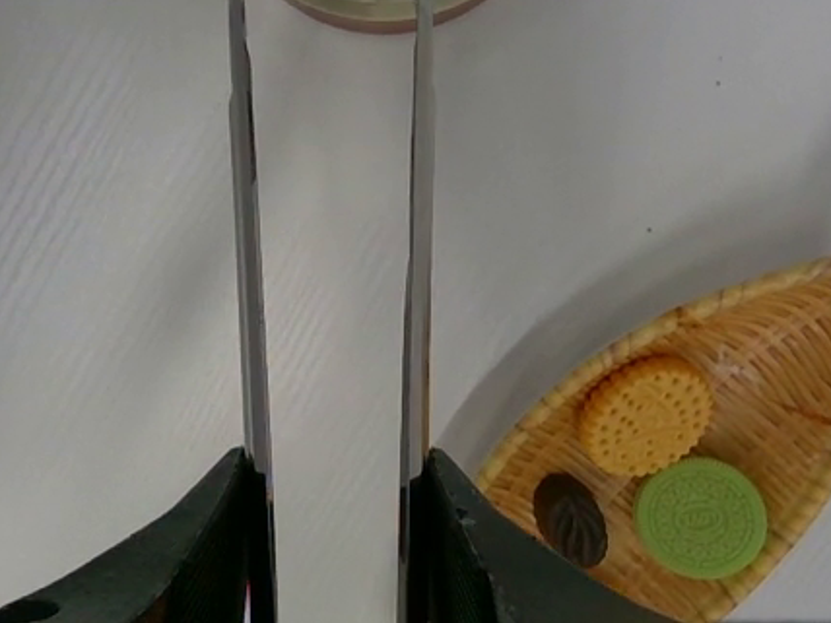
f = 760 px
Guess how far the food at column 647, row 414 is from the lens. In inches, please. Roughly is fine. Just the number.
10
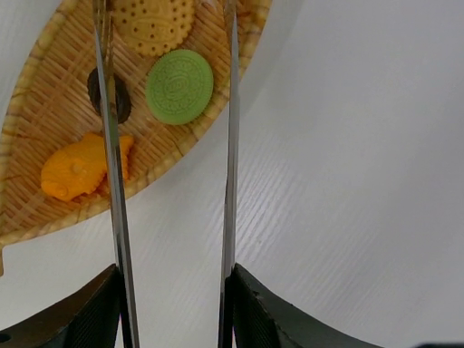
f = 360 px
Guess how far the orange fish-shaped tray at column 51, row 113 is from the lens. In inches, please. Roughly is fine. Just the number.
9
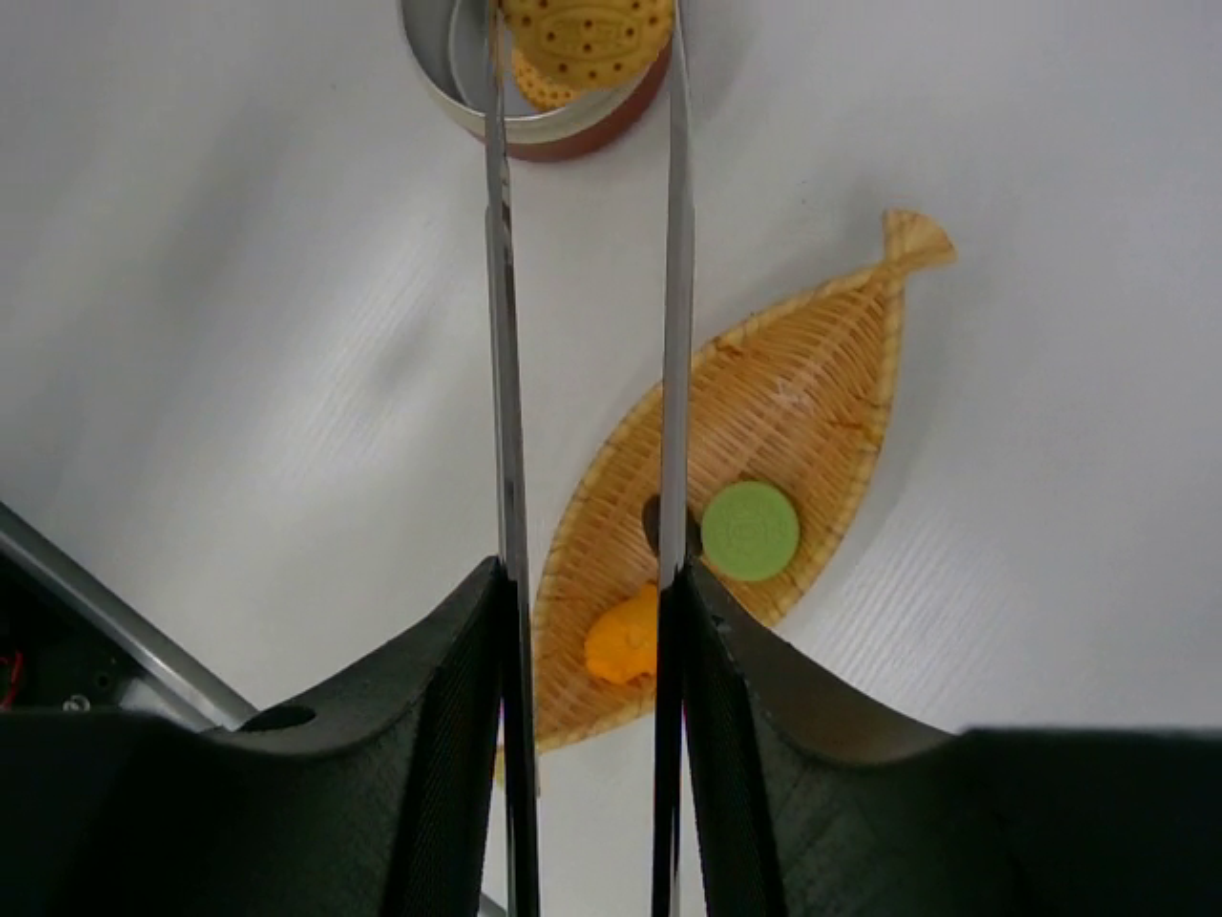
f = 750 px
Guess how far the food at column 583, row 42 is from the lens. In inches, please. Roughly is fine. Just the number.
6
